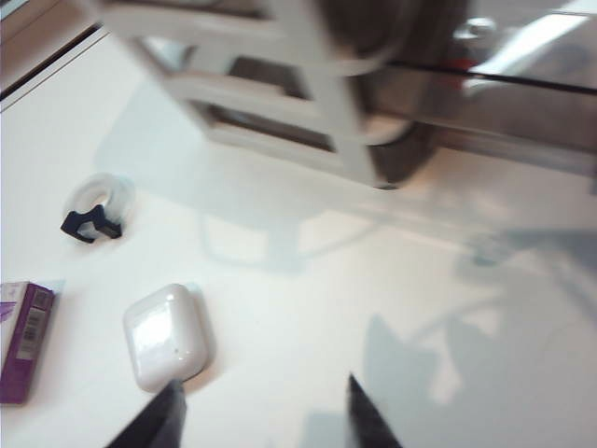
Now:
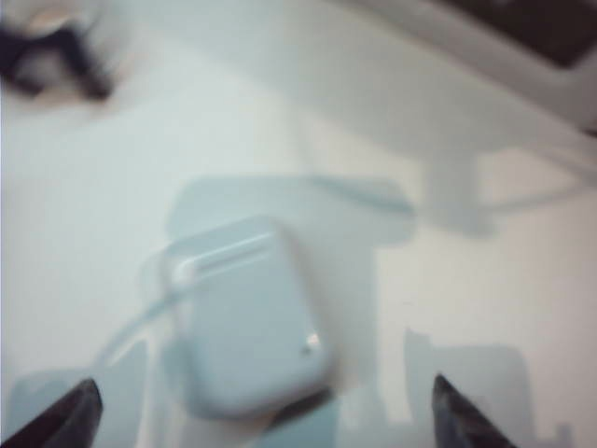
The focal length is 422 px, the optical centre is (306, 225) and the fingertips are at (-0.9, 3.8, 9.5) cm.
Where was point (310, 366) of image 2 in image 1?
[178, 358]
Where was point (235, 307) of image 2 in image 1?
[152, 334]
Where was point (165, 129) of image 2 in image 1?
[142, 244]
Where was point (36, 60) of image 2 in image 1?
[87, 224]
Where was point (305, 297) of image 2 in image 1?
[184, 324]
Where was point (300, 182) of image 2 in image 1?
[204, 259]
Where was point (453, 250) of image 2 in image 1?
[281, 284]
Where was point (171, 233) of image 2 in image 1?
[132, 300]
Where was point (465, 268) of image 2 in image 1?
[286, 294]
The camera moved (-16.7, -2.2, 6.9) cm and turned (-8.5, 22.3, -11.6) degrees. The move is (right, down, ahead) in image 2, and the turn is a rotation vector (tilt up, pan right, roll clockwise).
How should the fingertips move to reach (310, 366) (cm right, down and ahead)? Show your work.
In image 1: (178, 358)
Lens distortion: small
Corrected for the turn = (178, 358) rotated by (8.5, -22.3, 11.6) degrees = (-53, 262)
Parallax in x = -53 - 310 = -363 px
Pixels from centre = -53 - 306 = -359 px
Depth = (focal length * move right - pixels from centre * move ahead) / parallax = (422 * (-16.7) - (-359) * 6.9) / (-363) = (-7047.4 - (-2477.1)) / (-363) = -4570.3 / (-363) = 12.6 cm
Right of the camera = (x - centre x) * depth / focal length = (310 - 306) * 12.6 / 422 = 0.1 cm
Down from the camera = (y - centre y) * depth / focal length = (366 - 225) * 12.6 / 422 = 4.2 cm
From the fingertips = (right, down, depth) - fingertips = (0.1, 4.2, 12.6) - (-0.9, 3.8, 9.5) = (1.0, 0.4, 3.1) cm
Between the fingers? no
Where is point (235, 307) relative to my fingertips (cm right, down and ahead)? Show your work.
In image 1: (152, 334)
Lens distortion: small
Corrected for the turn = (152, 334) rotated by (8.5, -22.3, 11.6) degrees = (-89, 229)
Parallax in x = -89 - 235 = -324 px
Pixels from centre = -89 - 306 = -395 px
Depth = (focal length * move right - pixels from centre * move ahead) / parallax = (422 * (-16.7) - (-395) * 6.9) / (-324) = (-7047.4 - (-2725.5)) / (-324) = -4321.9 / (-324) = 13.3 cm
Right of the camera = (x - centre x) * depth / focal length = (235 - 306) * 13.3 / 422 = -2.2 cm
Down from the camera = (y - centre y) * depth / focal length = (307 - 225) * 13.3 / 422 = 2.6 cm
From the fingertips = (right, down, depth) - fingertips = (-2.2, 2.6, 13.3) - (-0.9, 3.8, 9.5) = (-1.3, -1.2, 3.8) cm
Between the fingers? no
